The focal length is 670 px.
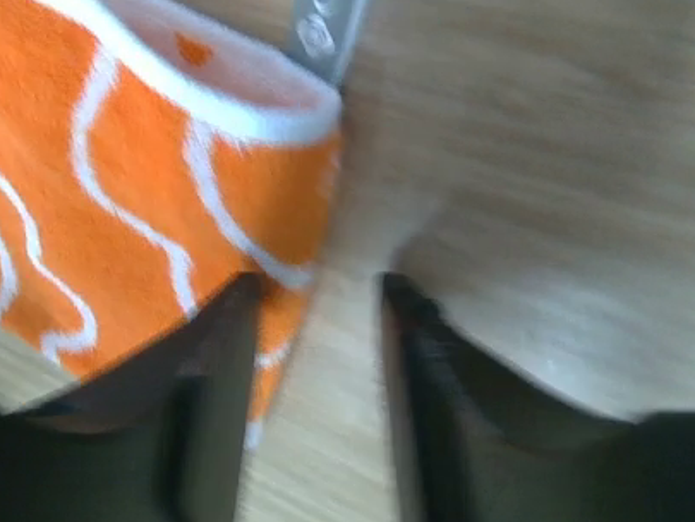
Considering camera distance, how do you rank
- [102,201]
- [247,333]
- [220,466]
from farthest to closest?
[102,201] → [247,333] → [220,466]

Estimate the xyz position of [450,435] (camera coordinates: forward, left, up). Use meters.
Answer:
(0.062, -0.009, -0.016)

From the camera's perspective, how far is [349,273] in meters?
0.157

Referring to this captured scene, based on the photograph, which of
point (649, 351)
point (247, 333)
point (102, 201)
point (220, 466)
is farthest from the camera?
point (102, 201)

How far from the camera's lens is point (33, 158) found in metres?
0.157

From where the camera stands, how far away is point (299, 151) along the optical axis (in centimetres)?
12.1

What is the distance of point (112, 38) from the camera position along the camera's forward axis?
0.122 metres

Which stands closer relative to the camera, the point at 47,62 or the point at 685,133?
the point at 685,133

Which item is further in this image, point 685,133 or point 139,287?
point 139,287

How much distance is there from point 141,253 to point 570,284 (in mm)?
98

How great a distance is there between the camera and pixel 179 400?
0.078 meters

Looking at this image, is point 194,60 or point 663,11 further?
point 194,60

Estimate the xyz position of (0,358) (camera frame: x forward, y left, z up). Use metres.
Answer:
(0.299, 0.155, -0.043)

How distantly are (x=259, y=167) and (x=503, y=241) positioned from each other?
0.049m

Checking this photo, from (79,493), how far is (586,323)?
108 mm

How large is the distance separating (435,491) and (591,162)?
67mm

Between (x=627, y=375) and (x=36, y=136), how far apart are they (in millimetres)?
138

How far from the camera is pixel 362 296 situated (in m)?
0.160

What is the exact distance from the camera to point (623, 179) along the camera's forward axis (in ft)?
0.367

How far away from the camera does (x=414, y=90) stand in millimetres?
120

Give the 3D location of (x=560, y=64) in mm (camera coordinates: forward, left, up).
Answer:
(105, -34, 31)

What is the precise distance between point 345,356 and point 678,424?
14.4 cm

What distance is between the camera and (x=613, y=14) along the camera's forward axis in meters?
0.097
